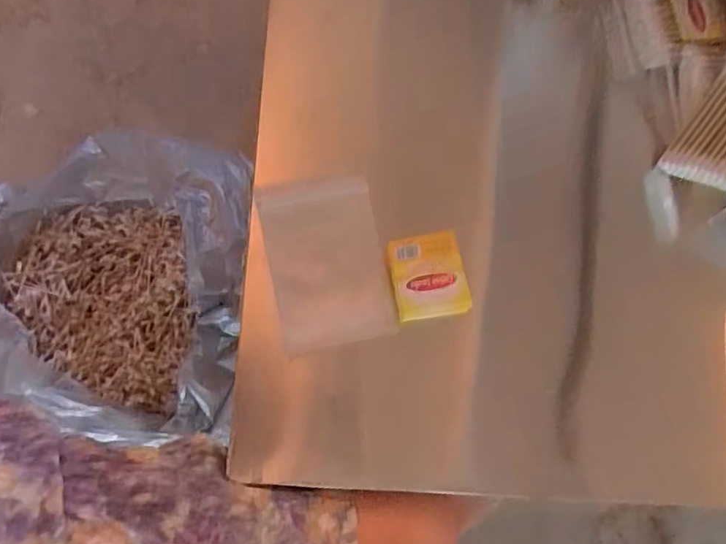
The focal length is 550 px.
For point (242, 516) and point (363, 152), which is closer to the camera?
point (242, 516)

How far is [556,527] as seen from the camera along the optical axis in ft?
2.601

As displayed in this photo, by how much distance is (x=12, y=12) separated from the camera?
3.043 feet

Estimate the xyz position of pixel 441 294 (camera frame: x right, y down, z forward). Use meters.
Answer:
(0.044, 0.013, 0.316)

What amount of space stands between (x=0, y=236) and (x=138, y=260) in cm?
17.5

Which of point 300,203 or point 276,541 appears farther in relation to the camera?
point 300,203

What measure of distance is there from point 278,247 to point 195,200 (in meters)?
0.329

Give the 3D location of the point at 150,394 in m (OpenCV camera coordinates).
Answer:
(-0.269, 0.154, 0.674)

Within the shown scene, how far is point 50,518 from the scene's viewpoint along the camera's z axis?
25.9cm

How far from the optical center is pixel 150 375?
686 mm

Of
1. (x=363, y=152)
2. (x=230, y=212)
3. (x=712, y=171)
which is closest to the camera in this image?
(x=712, y=171)

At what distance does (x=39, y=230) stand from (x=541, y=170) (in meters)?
0.744

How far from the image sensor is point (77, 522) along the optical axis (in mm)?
264

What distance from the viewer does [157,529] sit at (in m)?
0.272

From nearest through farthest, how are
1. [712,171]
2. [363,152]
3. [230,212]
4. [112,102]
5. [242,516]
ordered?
[242,516] < [712,171] < [230,212] < [112,102] < [363,152]

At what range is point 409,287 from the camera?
0.318 meters

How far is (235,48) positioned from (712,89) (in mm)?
823

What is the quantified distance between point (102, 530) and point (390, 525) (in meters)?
0.151

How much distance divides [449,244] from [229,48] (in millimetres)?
816

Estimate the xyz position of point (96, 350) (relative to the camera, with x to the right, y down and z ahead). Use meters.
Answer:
(-0.355, 0.103, 0.704)

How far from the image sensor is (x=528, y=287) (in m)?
0.995

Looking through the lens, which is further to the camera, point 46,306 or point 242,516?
point 46,306

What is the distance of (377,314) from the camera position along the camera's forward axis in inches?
12.81
